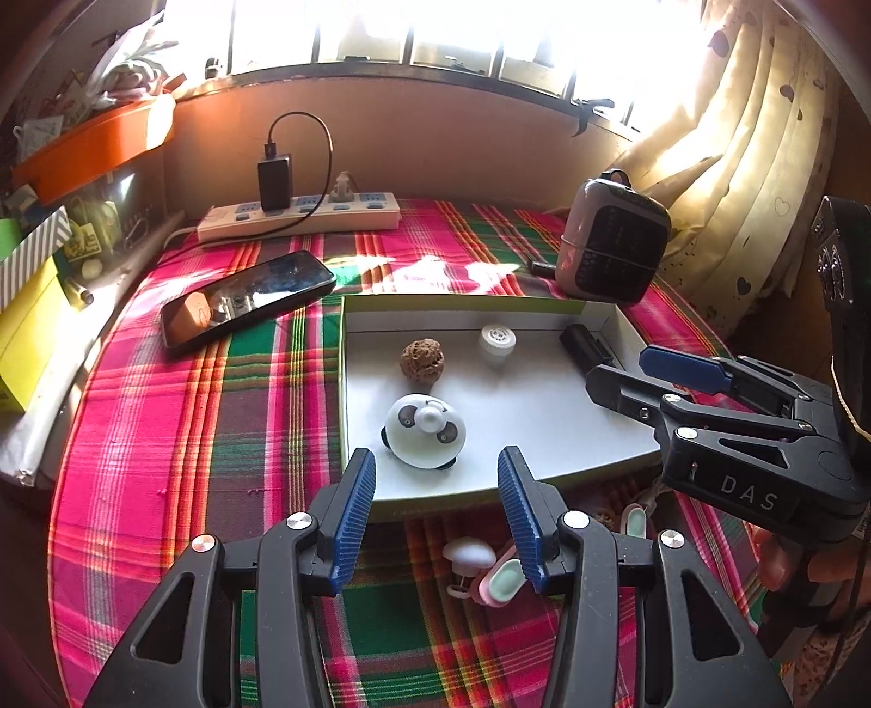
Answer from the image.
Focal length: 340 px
1. Which side of the plaid cloth at x=222, y=441 do I nudge, left or right, so it ends up farther from the middle of the image?
right
2. If the image is split into two equal columns numbered 0 and 1 from the right, which holds the plaid cloth at x=222, y=441, column 0 or column 1?
column 1
